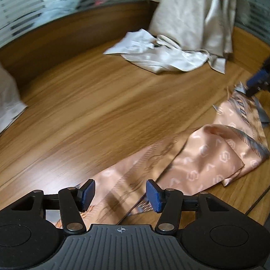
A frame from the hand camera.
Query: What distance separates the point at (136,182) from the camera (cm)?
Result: Looks like 18.9 cm.
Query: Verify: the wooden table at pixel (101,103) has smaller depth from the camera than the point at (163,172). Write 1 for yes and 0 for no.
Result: 0
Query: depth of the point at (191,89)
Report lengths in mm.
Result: 299 mm from the camera.
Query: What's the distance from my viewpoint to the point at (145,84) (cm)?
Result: I'd say 30.6 cm.
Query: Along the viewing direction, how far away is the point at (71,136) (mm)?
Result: Somewhere near 233 mm.
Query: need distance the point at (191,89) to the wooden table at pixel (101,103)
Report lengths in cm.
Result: That's roughly 18.2 cm.
